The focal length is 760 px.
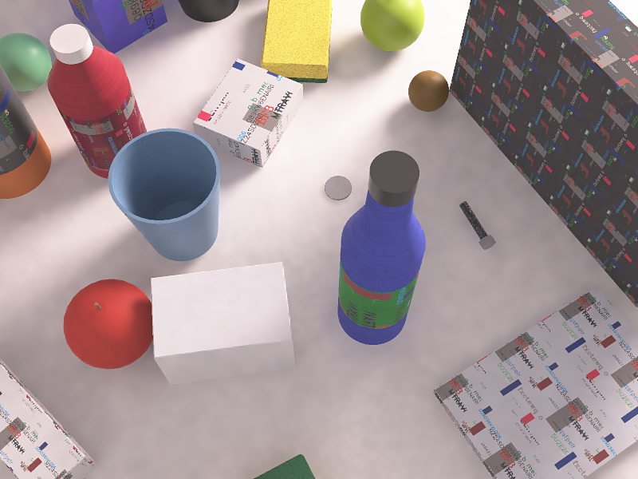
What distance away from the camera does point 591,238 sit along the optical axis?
671 mm

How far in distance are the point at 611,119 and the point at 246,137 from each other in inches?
12.56

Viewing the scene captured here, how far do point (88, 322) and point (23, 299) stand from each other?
0.375 feet

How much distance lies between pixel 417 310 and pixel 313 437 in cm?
14.2

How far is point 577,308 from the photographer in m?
0.651

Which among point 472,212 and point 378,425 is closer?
point 378,425

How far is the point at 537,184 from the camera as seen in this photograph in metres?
0.706

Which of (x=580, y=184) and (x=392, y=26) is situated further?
(x=392, y=26)

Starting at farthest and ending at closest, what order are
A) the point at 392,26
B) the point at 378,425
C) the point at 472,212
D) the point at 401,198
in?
the point at 392,26
the point at 472,212
the point at 378,425
the point at 401,198

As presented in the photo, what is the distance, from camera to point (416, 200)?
0.711 meters

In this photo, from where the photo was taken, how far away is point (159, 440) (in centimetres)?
61.3

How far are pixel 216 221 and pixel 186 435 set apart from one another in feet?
0.596

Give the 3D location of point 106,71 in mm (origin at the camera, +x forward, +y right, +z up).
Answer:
(622, -174, 138)

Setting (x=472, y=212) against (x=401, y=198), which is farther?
(x=472, y=212)

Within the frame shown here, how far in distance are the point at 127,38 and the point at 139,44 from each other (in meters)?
0.014

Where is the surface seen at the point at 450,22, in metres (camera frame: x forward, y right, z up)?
(0.809, 0.141, 0.231)

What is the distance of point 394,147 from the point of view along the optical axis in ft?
2.423

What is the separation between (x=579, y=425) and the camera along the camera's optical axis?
1.990 feet

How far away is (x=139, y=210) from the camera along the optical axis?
0.666 metres

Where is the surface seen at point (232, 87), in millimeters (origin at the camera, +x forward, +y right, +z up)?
(736, -84, 147)

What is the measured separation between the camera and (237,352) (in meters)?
0.583

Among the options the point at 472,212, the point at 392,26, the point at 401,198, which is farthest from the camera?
the point at 392,26

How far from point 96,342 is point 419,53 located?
0.439 m
